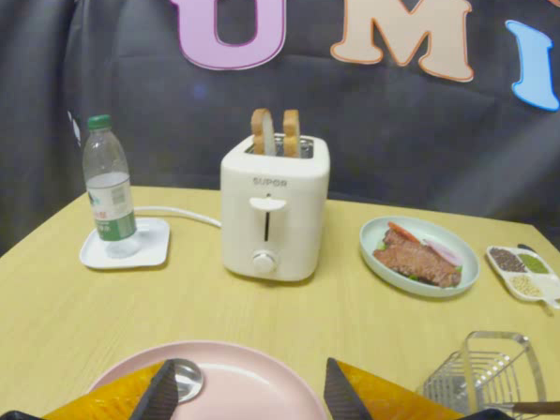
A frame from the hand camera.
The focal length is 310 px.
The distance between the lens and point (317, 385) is 24.8 cm.
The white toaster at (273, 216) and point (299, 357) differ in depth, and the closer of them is point (299, 357).
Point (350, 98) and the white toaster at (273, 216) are 44.4 cm apart.
